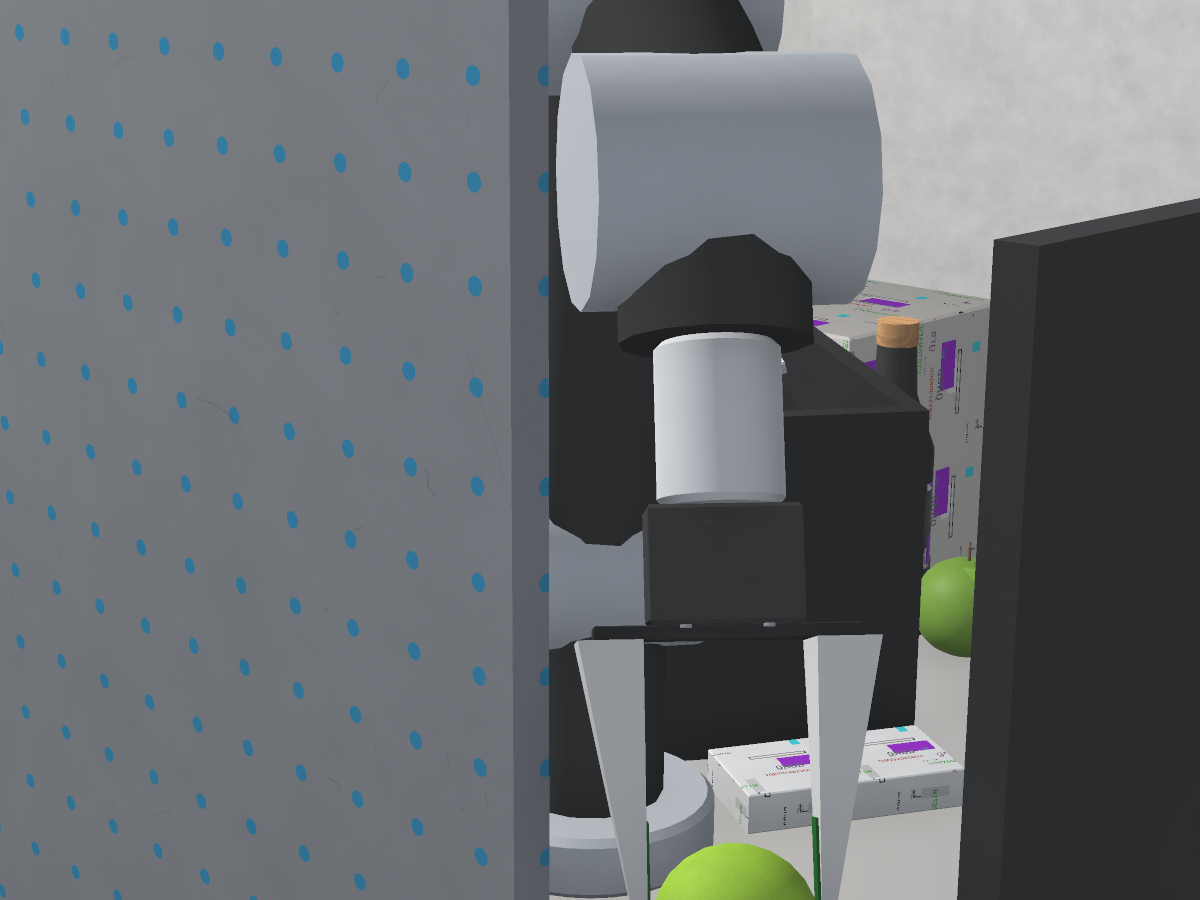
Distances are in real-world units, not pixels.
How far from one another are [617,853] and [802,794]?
141mm

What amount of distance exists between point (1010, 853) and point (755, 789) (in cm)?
36.9

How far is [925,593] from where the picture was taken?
4.779 ft

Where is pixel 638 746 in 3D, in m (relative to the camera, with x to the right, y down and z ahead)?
(0.015, 0.118, 0.826)

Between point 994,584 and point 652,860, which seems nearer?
point 994,584

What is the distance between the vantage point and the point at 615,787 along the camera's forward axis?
82.6 cm

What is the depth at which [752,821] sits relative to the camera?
1193mm

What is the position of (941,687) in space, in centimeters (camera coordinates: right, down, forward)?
(23.4, 16.3, 141.7)

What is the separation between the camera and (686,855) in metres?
1.133

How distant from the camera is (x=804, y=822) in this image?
1203 millimetres

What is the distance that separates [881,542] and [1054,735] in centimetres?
44.0

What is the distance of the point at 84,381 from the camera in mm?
993

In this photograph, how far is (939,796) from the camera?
1226 millimetres

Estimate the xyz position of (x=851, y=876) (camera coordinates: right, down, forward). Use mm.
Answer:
(139, 236, 1144)

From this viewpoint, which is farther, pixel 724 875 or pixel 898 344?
pixel 898 344

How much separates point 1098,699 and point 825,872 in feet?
0.458

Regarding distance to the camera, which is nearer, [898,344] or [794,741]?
[794,741]

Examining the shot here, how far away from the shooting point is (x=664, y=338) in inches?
33.56

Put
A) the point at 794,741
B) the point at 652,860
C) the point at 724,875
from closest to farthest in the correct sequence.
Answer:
the point at 724,875, the point at 652,860, the point at 794,741

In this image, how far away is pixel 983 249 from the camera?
156.21 inches

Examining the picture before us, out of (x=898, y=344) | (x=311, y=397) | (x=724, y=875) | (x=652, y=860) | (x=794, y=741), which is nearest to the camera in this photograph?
(x=724, y=875)

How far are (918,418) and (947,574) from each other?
8.75 inches

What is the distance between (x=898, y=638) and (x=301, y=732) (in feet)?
1.630
